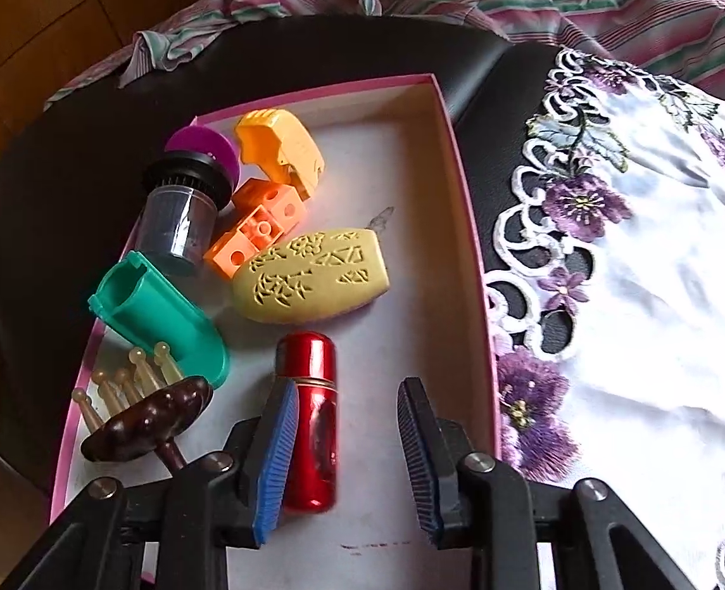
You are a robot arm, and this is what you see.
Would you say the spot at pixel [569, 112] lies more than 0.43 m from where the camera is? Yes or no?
No
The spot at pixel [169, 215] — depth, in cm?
Estimated at 18.9 cm.
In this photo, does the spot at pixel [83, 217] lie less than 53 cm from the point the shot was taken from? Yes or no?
Yes
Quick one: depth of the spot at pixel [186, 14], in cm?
That's 51.2 cm.
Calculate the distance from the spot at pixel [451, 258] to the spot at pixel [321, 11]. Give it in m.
Estimated: 0.532 m.
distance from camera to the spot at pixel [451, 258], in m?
Estimated at 0.190 m.
